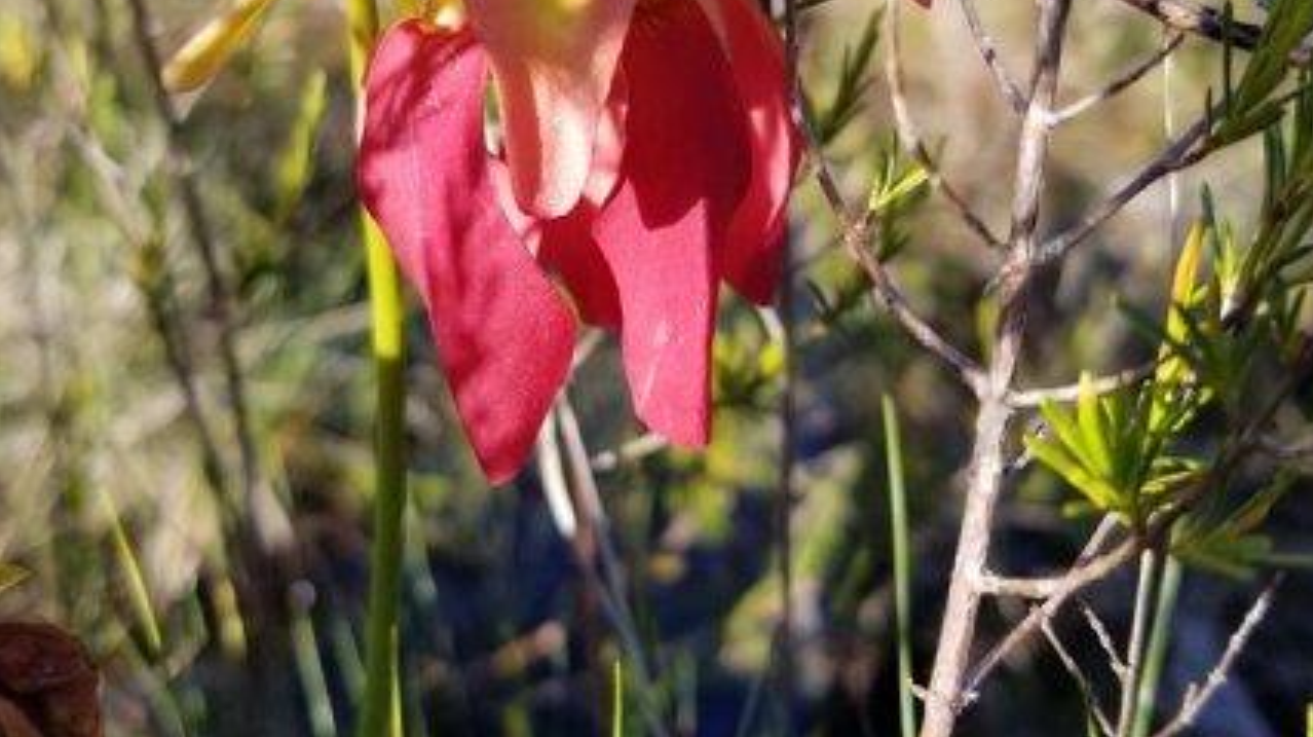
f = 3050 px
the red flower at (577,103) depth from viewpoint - 25.2 centimetres
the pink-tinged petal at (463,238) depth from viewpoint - 26.3 centimetres
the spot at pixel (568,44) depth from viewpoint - 25.2 centimetres
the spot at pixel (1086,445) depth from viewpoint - 24.1 centimetres
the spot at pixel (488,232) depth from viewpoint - 26.4 centimetres
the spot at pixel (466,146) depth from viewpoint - 26.4 centimetres
